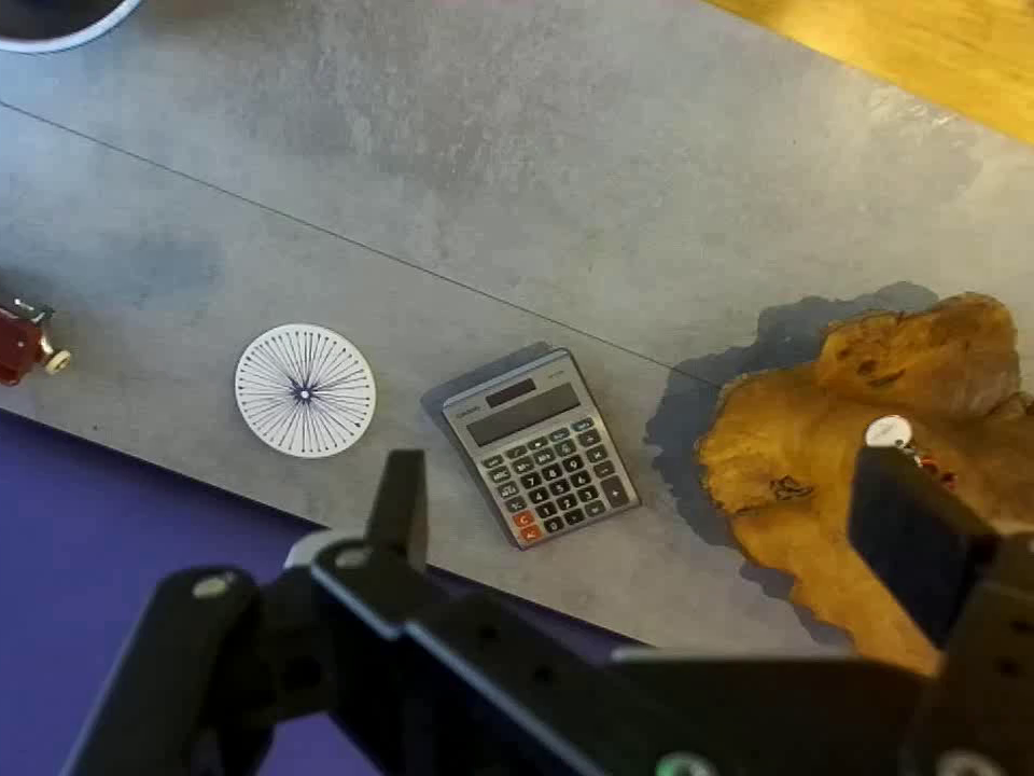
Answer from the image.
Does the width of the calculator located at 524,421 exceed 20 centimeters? nope
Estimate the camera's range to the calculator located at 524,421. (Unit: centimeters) 57.8 centimeters
